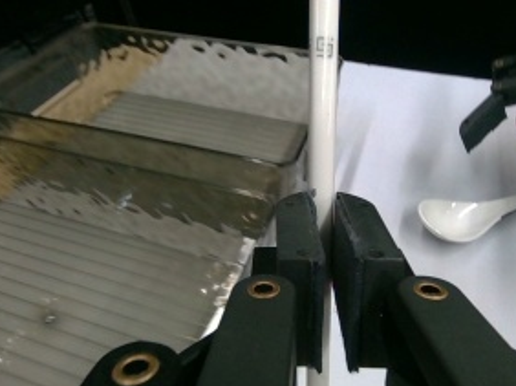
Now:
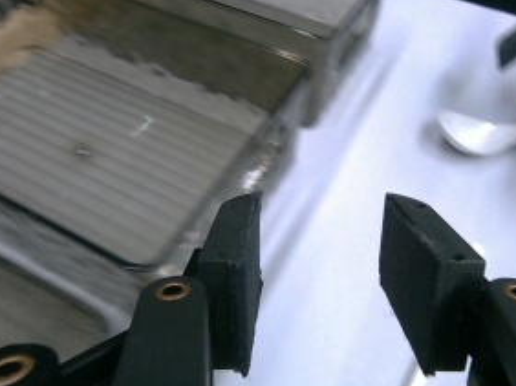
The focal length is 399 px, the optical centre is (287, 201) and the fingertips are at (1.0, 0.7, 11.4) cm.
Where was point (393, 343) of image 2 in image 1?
out of view
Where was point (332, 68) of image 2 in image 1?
[298, 182]
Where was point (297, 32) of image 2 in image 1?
[253, 161]
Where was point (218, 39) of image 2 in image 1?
[177, 184]
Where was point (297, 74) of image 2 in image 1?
[268, 208]
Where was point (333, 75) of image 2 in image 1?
[302, 184]
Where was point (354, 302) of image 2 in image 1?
out of view
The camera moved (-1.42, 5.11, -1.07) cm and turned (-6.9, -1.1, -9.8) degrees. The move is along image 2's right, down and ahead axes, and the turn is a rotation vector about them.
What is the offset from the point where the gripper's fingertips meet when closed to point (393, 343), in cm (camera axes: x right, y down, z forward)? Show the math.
Same point in image 1: out of view, so can't triangulate
Depth by eye ≈ 21.5 cm
Right of the camera = (x - centre x) * depth / focal length = (393 - 287) * 21.5 / 399 = 5.7 cm
Down from the camera = (y - centre y) * depth / focal length = (343 - 201) * 21.5 / 399 = 7.7 cm
From the fingertips = (right, down, depth) - fingertips = (5.7, 7.7, 21.5) - (1.0, 0.7, 11.4) = (4.7, 7.0, 10.1) cm
Between the fingers? no
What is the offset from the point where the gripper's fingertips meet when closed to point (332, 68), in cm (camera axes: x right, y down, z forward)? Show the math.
Same point in image 1: (298, 182)
Lens distortion: small
Corrected for the turn = (298, 182) rotated by (6.9, 1.1, 9.8) degrees = (313, 136)
Shift in y = 136 - 68 = 68 px
Pixels from centre = 136 - 201 = -65 px
Depth = (focal length * move down - pixels from centre * move ahead) / shift = (399 * 5.11 - (-65) * (-1.07)) / 68 = (2038.89 - 69.55) / 68 = 1969.34 / 68 = 29.0 cm
Right of the camera = (x - centre x) * depth / focal length = (332 - 287) * 29.0 / 399 = 3.3 cm
Down from the camera = (y - centre y) * depth / focal length = (68 - 201) * 29.0 / 399 = -9.7 cm
From the fingertips = (right, down, depth) - fingertips = (3.3, -9.7, 29.0) - (1.0, 0.7, 11.4) = (2.3, -10.4, 17.6) cm
Between the fingers? no
